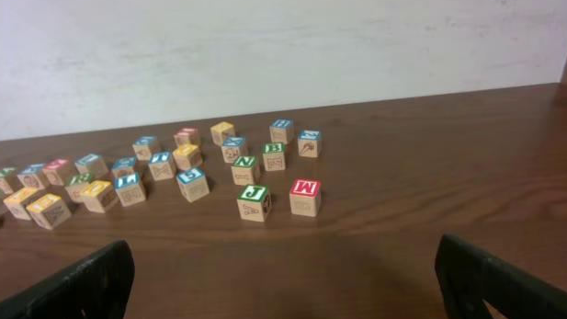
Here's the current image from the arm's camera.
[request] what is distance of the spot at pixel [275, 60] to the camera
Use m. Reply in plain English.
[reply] In this image, the depth of the spot at pixel [275, 60] is roughly 0.561 meters.
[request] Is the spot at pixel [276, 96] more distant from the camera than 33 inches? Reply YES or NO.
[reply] NO.
